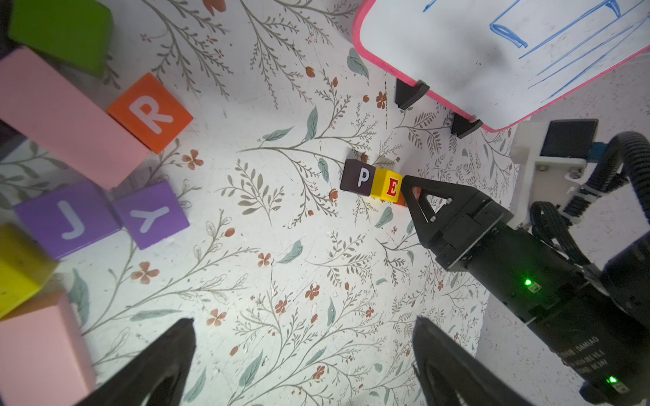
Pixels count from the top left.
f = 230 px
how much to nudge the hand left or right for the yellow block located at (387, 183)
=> Roughly 8.2 centimetres to the right for the yellow block located at (387, 183).
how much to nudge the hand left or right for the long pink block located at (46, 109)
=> Roughly 12.3 centimetres to the left for the long pink block located at (46, 109).
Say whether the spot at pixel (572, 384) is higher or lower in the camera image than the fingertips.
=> The spot at pixel (572, 384) is lower in the camera image.
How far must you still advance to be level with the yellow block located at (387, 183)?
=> Approximately 15.9 centimetres.
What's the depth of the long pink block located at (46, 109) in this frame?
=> About 10.6 centimetres.
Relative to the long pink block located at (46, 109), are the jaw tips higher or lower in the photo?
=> The jaw tips are lower in the photo.
